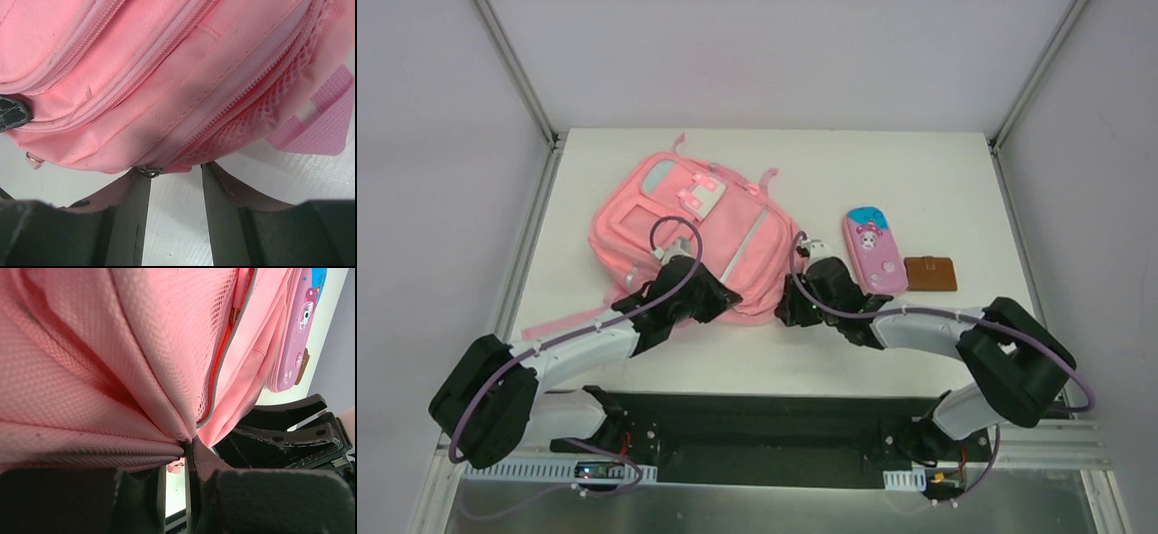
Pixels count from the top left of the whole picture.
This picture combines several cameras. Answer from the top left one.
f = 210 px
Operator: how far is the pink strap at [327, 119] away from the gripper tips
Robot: Roughly 9.7 centimeters.
